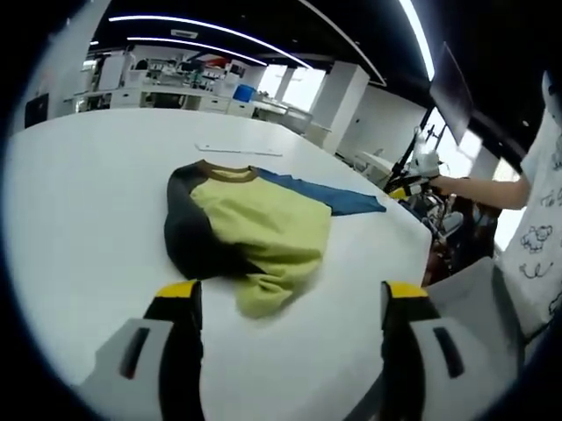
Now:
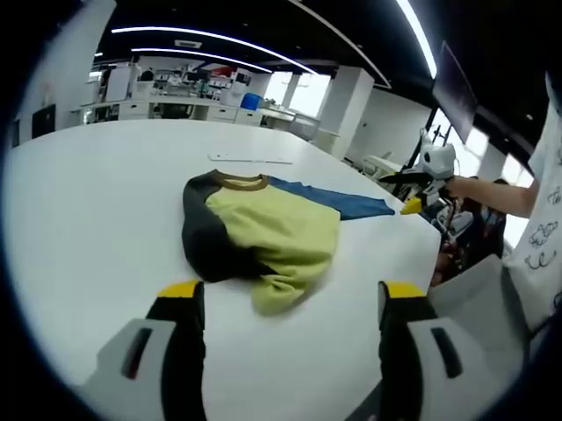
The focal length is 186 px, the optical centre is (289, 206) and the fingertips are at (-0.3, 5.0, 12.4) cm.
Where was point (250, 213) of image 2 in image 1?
[236, 206]
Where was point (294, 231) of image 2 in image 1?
[282, 227]
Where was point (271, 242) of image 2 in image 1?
[258, 238]
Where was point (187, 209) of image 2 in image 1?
[171, 201]
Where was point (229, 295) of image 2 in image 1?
[213, 295]
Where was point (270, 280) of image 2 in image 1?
[256, 279]
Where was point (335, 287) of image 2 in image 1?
[326, 287]
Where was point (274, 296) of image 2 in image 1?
[261, 298]
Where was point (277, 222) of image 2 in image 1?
[264, 216]
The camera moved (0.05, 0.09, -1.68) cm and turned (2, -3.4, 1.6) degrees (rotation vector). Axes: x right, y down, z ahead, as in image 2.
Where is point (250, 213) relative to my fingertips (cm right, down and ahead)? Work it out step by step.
Same point in image 1: (236, 206)
Lens distortion: small
Without the rotation = (236, 206) rotated by (-2, 3.4, -1.6) degrees = (248, 214)
Shift in x = 248 - 250 = -2 px, too small to triangulate
Depth by eye ≈ 23.7 cm
Right of the camera = (x - centre x) * depth / focal length = (250 - 289) * 23.7 / 186 = -5.0 cm
Down from the camera = (y - centre y) * depth / focal length = (213 - 206) * 23.7 / 186 = 0.9 cm
From the fingertips = (right, down, depth) - fingertips = (-5.0, 0.9, 23.7) - (-0.3, 5.0, 12.4) = (-4.7, -4.1, 11.3) cm
Would closing now pinch that exact spot? no
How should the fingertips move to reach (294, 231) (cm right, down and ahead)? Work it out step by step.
Same point in image 1: (282, 227)
Lens distortion: small
Without the rotation = (282, 227) rotated by (-2, 3.4, -1.6) degrees = (294, 234)
Shift in y = 234 - 231 = 3 px, too small to triangulate
Depth by eye ≈ 27.6 cm
Right of the camera = (x - centre x) * depth / focal length = (294 - 289) * 27.6 / 186 = 0.7 cm
Down from the camera = (y - centre y) * depth / focal length = (231 - 206) * 27.6 / 186 = 3.7 cm
From the fingertips = (right, down, depth) - fingertips = (0.7, 3.7, 27.6) - (-0.3, 5.0, 12.4) = (1.0, -1.3, 15.2) cm
Would closing now pinch that exact spot? no
